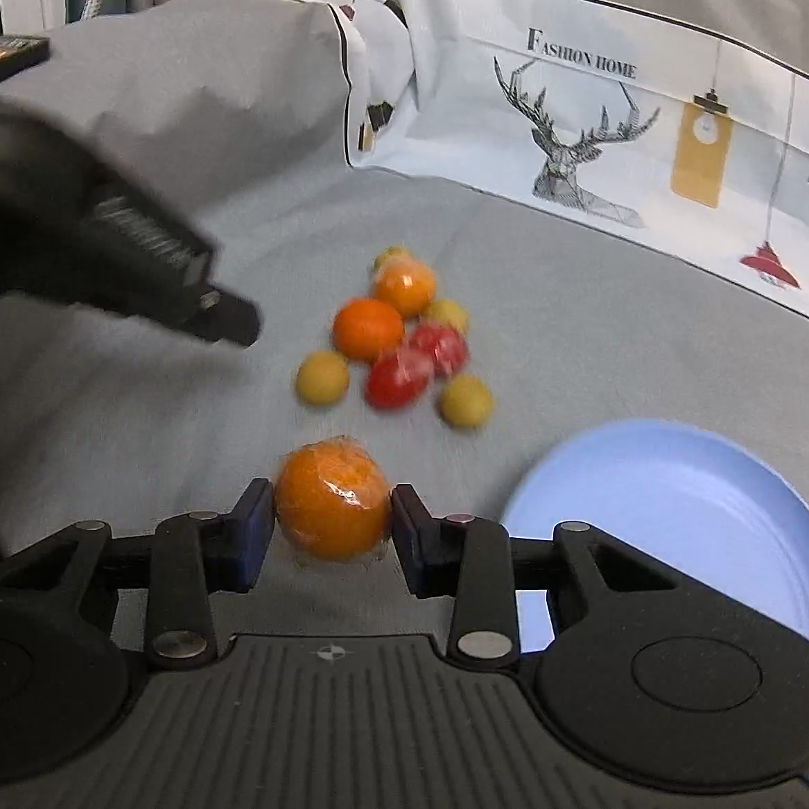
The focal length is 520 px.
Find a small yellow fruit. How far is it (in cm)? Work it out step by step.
Location: (324, 372)
Opposite edges: (322, 351), (322, 405)
Apparent size = 405 - 351 = 54 px
Physical size ≈ 2.7 cm
Distance from the camera = focal length · physical size / apparent size = 520 · 2.7 / 54 = 26.0 cm
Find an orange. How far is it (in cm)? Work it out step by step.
Location: (332, 491)
Opposite edges: (307, 446), (358, 555)
Apparent size = √((358 - 307)² + (555 - 446)²) = 120 px
Physical size ≈ 3.1 cm
Distance from the camera = focal length · physical size / apparent size = 520 · 3.1 / 120 = 13.4 cm
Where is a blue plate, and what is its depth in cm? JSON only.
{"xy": [675, 491], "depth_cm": 21.3}
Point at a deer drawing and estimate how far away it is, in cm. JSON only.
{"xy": [555, 184], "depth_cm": 48.8}
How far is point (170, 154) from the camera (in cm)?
29.0
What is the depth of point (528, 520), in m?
0.198
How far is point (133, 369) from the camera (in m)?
0.278
